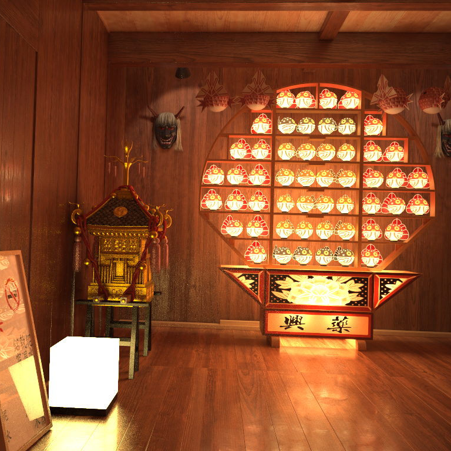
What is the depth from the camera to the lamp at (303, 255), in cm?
438.0
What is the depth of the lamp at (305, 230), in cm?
438.2
